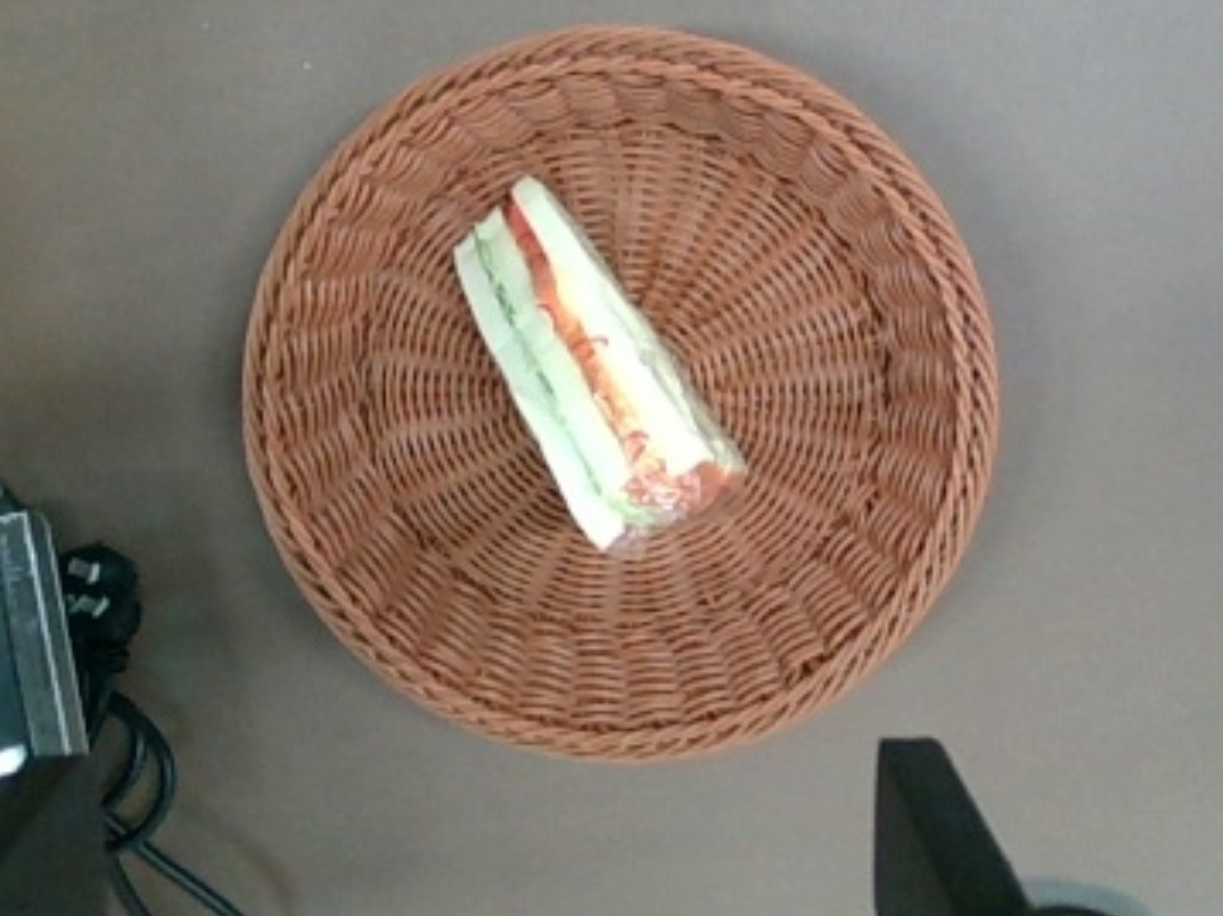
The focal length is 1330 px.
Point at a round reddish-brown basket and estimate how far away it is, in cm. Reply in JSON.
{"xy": [391, 531], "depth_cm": 56.2}
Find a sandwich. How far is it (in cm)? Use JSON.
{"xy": [592, 374], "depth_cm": 46.5}
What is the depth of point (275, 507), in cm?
52.3
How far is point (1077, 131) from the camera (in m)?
0.55
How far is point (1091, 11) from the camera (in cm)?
54.0
